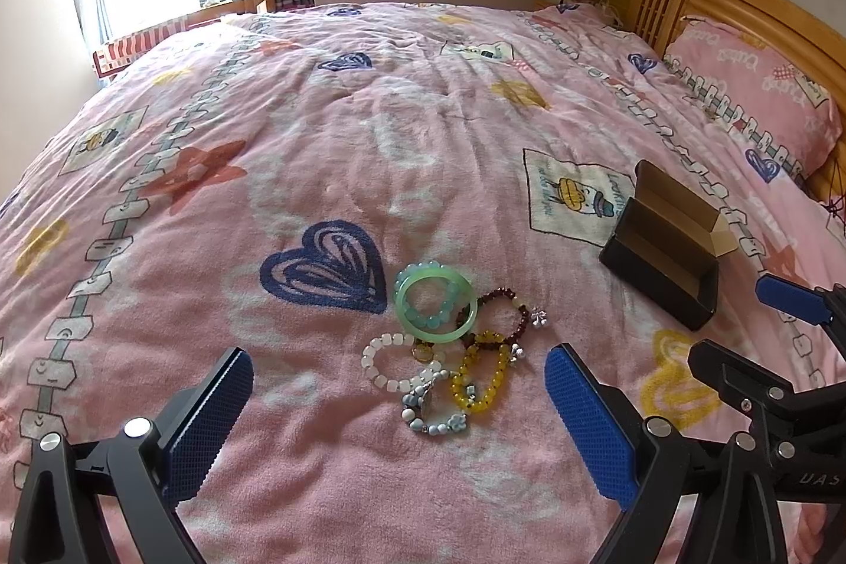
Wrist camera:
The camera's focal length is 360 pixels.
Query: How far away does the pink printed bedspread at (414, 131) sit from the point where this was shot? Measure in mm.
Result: Close to 519 millimeters.
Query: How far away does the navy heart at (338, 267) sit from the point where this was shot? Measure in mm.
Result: Close to 354 millimeters.
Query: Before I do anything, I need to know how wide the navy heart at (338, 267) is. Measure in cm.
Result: About 11.7 centimeters across.
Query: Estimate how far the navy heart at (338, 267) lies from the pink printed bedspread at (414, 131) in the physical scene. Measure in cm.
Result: Straight line: 26.8 centimeters.
